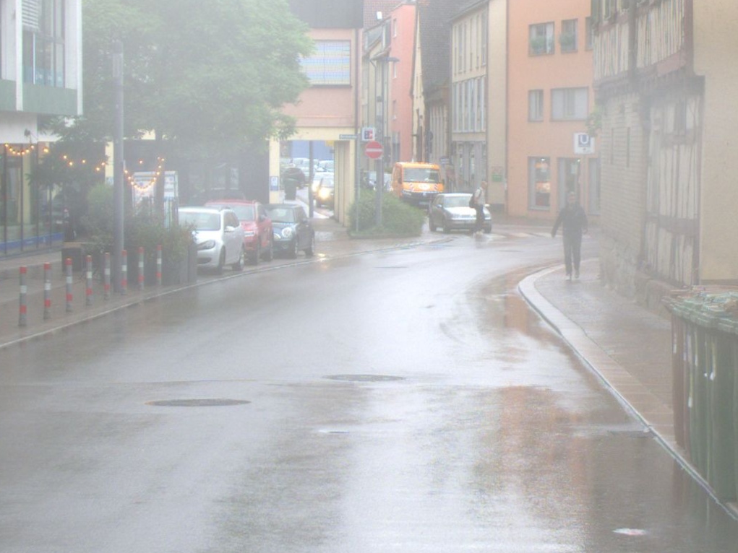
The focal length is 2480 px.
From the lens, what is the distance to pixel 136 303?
41686 mm

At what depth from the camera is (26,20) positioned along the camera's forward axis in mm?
41367

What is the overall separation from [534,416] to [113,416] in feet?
16.3

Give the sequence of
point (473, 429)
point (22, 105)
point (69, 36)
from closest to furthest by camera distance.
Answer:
1. point (473, 429)
2. point (22, 105)
3. point (69, 36)

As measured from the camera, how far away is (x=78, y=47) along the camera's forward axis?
47612mm

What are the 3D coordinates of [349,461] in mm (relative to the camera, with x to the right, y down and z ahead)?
(-128, 1188, 15961)

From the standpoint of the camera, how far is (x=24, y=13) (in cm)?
4138

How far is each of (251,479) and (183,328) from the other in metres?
33.8

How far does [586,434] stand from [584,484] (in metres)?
0.31

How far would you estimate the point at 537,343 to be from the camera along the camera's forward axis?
15349 millimetres

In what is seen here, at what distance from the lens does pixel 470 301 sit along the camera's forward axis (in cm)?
1531

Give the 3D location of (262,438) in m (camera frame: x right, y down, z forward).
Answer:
(-0.74, 1.13, 17.26)

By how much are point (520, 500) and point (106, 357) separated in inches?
976

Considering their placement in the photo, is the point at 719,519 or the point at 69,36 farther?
the point at 69,36

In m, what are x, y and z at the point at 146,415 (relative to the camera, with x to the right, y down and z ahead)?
(-1.73, 1.07, 19.26)

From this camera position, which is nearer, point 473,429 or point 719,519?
point 719,519

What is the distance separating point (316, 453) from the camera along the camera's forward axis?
1597cm

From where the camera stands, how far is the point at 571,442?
15338mm

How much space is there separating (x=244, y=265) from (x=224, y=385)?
32.5 metres

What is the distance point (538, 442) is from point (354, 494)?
1.68 m

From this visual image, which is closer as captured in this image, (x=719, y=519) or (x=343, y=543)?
(x=343, y=543)

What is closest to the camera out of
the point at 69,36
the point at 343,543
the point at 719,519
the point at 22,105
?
the point at 343,543

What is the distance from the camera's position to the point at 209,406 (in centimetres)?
2002
